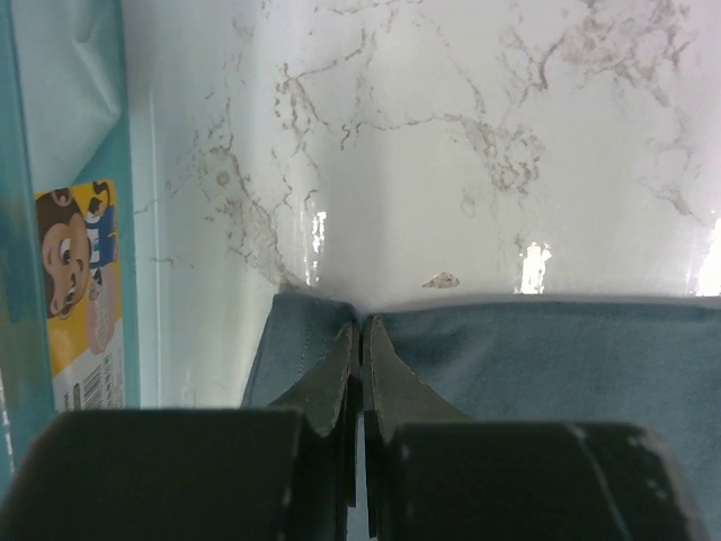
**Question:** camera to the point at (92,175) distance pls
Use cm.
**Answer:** 10.7

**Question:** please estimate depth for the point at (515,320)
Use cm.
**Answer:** 14.9

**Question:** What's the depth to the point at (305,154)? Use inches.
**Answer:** 5.4

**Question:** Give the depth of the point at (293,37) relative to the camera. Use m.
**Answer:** 0.126

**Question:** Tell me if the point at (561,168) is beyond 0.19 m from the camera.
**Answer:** no

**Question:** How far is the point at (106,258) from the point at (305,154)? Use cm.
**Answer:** 6.3

